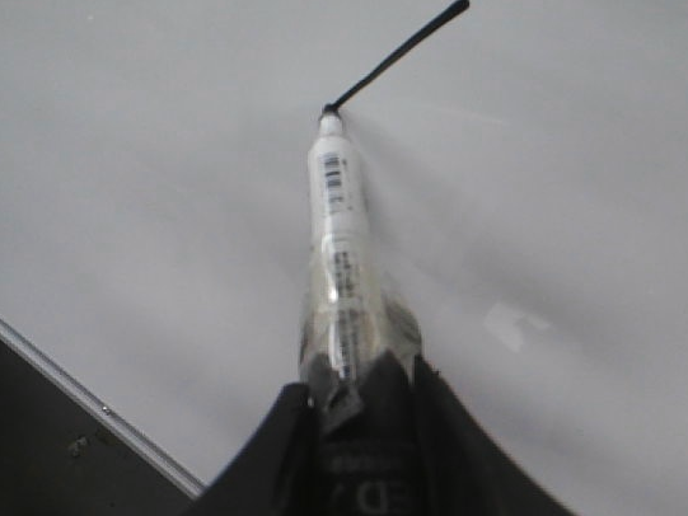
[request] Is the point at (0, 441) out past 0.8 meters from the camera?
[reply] Yes.
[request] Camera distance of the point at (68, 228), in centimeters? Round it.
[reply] The point at (68, 228) sits about 30 centimeters away.
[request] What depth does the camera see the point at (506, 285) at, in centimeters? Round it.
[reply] Close to 19 centimeters.
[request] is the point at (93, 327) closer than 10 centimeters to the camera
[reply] No.
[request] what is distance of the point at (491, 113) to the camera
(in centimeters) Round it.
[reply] 17 centimeters or so.
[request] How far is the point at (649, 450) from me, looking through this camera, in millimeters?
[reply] About 184 millimeters.
